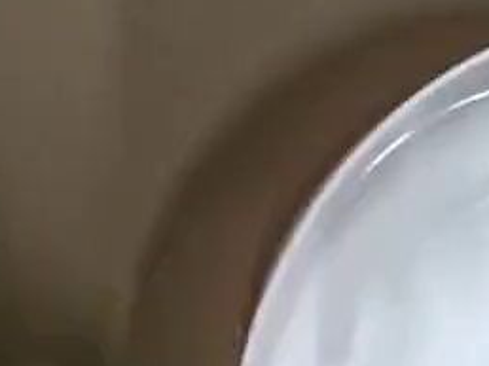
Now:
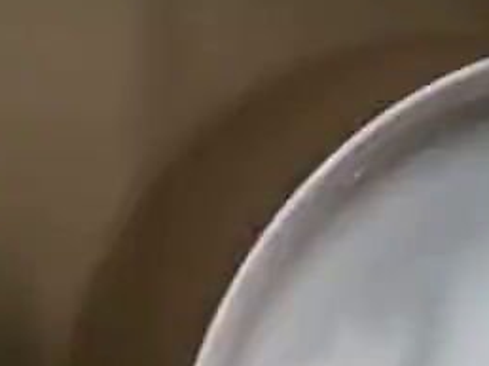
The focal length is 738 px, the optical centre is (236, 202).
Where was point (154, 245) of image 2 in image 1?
[204, 221]
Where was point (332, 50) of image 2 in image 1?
[362, 32]
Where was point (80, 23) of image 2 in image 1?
[131, 18]
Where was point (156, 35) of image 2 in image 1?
[201, 25]
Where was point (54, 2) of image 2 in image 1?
out of view
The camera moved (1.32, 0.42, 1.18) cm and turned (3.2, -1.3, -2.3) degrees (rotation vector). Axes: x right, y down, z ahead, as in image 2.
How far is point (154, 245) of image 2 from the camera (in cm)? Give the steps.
In image 1: (204, 221)
Lens distortion: small
Corrected for the turn = (204, 221) rotated by (-3.2, 1.3, 2.3) degrees = (219, 261)
Disparity in x = 219 - 154 = 65 px
Pixels from centre = 219 - 236 = -17 px
Depth = (focal length · move right - pixels from centre · move ahead) / disparity = (738 · 1.32 - (-17) · 1.18) / 65 = (974.16 - (-20.06)) / 65 = 994.22 / 65 = 15.3 cm
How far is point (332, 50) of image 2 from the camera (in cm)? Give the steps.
In image 1: (362, 32)
Lens distortion: small
Corrected for the turn = (362, 32) rotated by (-3.2, 1.3, 2.3) degrees = (384, 80)
Disparity in x = 384 - 332 = 52 px
Pixels from centre = 384 - 236 = 148 px
Depth = (focal length · move right - pixels from centre · move ahead) / disparity = (738 · 1.32 - 148 · 1.18) / 52 = (974.16 - 174.64) / 52 = 799.52 / 52 = 15.4 cm
